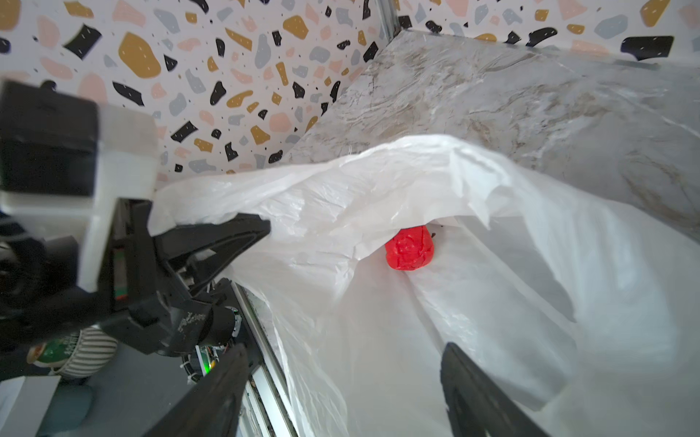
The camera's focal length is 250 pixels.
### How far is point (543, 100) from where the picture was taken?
About 41.2 centimeters

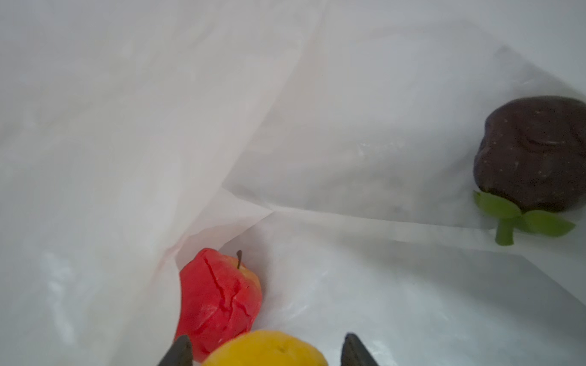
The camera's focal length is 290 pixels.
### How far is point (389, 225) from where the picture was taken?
About 21.8 centimeters

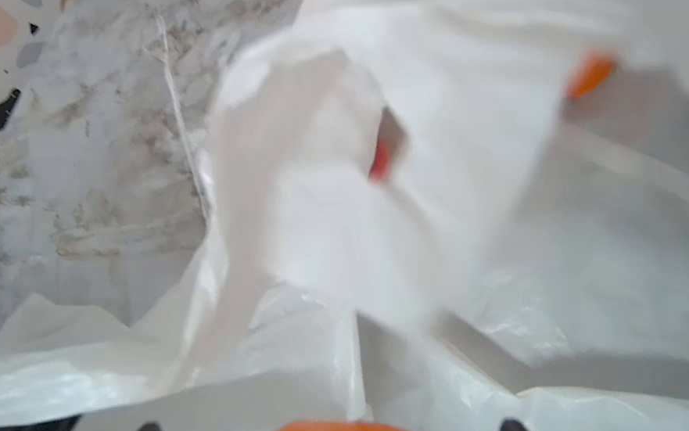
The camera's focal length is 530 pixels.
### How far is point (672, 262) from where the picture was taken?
About 25.5 centimeters

